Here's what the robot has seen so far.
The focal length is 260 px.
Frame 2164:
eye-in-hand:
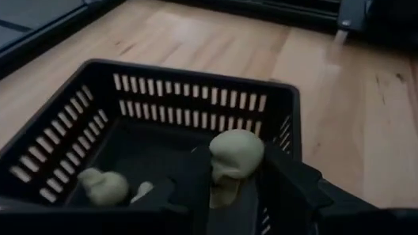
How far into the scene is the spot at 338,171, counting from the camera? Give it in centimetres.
The camera is 18.4 centimeters from the spot at 338,171.

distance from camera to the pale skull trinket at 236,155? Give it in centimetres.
The pale skull trinket at 236,155 sits about 9.6 centimeters away.

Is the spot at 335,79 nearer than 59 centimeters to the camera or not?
Yes.

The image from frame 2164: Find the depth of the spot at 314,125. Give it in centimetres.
Maybe 21.4 centimeters.

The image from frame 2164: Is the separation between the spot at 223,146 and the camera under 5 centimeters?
No.

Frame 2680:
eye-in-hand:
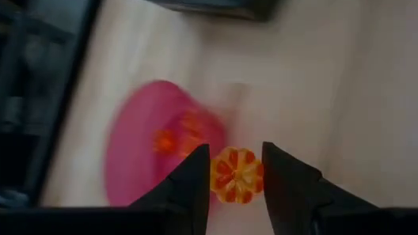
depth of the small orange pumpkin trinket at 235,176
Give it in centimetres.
I'd estimate 9.9 centimeters.

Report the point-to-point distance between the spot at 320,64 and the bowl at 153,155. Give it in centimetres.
It comes to 16.7 centimeters.

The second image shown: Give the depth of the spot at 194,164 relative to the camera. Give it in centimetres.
It's about 8.4 centimeters away.

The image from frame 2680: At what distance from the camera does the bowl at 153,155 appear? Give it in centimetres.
The bowl at 153,155 sits about 24.8 centimeters away.

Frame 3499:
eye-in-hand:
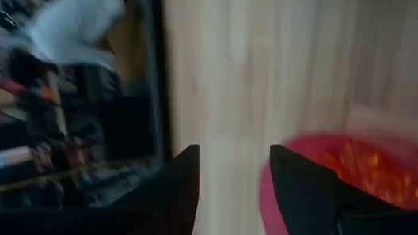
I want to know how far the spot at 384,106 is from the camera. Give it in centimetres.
14.1 centimeters from the camera.

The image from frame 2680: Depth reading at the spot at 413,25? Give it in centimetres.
Approximately 14.4 centimeters.

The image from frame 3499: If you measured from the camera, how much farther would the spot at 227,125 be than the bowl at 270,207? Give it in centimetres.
Roughly 9.4 centimeters farther from the camera.

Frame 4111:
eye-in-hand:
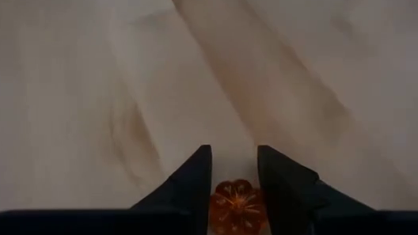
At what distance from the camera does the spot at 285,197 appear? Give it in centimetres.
About 7.7 centimeters.

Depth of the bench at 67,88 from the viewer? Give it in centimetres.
That's 11.1 centimeters.

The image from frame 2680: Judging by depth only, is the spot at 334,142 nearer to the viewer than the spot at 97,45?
Yes.

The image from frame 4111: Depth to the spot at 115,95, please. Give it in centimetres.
About 10.9 centimeters.

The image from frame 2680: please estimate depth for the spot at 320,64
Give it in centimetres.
I'd say 17.4 centimeters.

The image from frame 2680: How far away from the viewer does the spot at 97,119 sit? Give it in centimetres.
Approximately 35.3 centimeters.

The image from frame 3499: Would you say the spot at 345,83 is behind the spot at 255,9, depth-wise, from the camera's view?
No.

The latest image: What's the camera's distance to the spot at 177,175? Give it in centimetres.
It's 7.6 centimeters away.

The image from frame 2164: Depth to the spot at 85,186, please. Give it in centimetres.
It's roughly 16.4 centimeters from the lens.

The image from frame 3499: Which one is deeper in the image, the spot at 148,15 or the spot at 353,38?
The more distant is the spot at 148,15.

